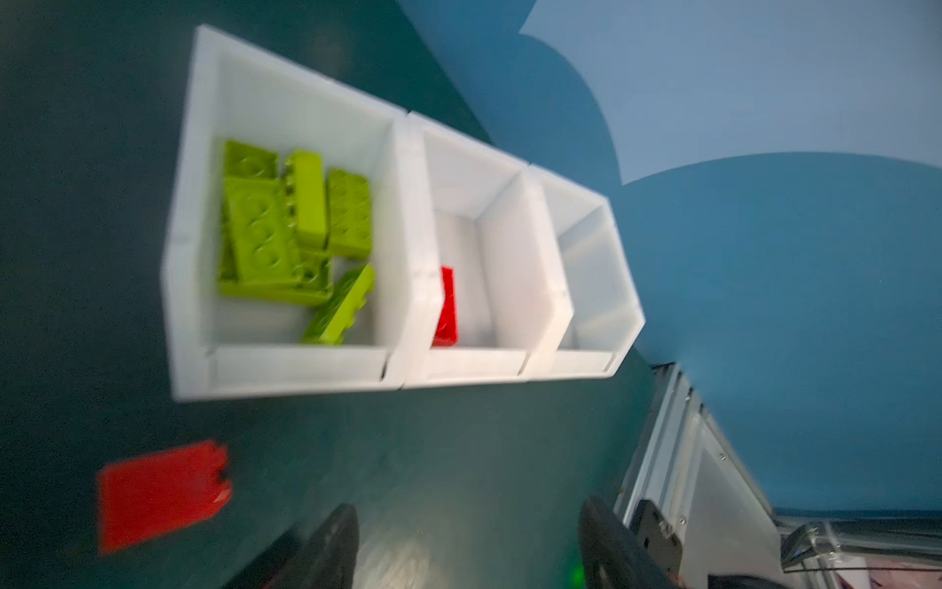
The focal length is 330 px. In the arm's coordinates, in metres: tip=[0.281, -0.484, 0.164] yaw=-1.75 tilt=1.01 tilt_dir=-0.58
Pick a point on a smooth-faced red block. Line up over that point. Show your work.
Smooth-faced red block: pixel (162, 492)
Going straight down, the gripper lands at: (337, 496)
Error right in the picture ≈ -0.084 m
Error up in the picture ≈ 0.004 m
Picture right, in the arm's axes = (cos(yaw), sin(yaw)) = (cos(-1.75), sin(-1.75)) = (-0.178, -0.984)
Picture up, in the arm's axes = (-sin(yaw), cos(yaw)) = (0.984, -0.178)
Move = error right × picture right + error up × picture up = -0.084 × (-0.178, -0.984) + 0.004 × (0.984, -0.178) = (0.019, 0.082) m
Target = tip + move = (0.281, -0.484) + (0.019, 0.082) = (0.300, -0.402) m
Distance to move = √(0.019² + 0.082²) = 0.084 m
Lined up already (within 0.02 m)? 0.084 ≥ 0.02, so no
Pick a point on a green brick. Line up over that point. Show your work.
Green brick: pixel (305, 201)
Going straight down, the gripper lands at: (337, 496)
Error right in the picture ≈ -0.053 m
Error up in the picture ≈ 0.166 m
Picture right, in the arm's axes = (cos(yaw), sin(yaw)) = (cos(-1.75), sin(-1.75)) = (-0.178, -0.984)
Picture up, in the arm's axes = (-sin(yaw), cos(yaw)) = (0.984, -0.178)
Move = error right × picture right + error up × picture up = -0.053 × (-0.178, -0.984) + 0.166 × (0.984, -0.178) = (0.173, 0.023) m
Target = tip + move = (0.281, -0.484) + (0.173, 0.023) = (0.454, -0.461) m
Distance to move = √(0.173² + 0.023²) = 0.175 m
Lined up already (within 0.02 m)? 0.175 ≥ 0.02, so no
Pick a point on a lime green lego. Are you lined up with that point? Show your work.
Lime green lego: pixel (348, 187)
Going straight down, the gripper lands at: (337, 496)
Error right in the picture ≈ -0.028 m, after correcting for the viewing angle (in raw pixels, the point is right of the landing spot)
Error up in the picture ≈ 0.200 m
Picture right, in the arm's axes = (cos(yaw), sin(yaw)) = (cos(-1.75), sin(-1.75)) = (-0.178, -0.984)
Picture up, in the arm's axes = (-sin(yaw), cos(yaw)) = (0.984, -0.178)
Move = error right × picture right + error up × picture up = -0.028 × (-0.178, -0.984) + 0.200 × (0.984, -0.178) = (0.202, -0.008) m
Target = tip + move = (0.281, -0.484) + (0.202, -0.008) = (0.483, -0.492) m
Distance to move = √(0.202² + (-0.008)²) = 0.202 m
Lined up (within 0.02 m)? 0.202 ≥ 0.02, so no
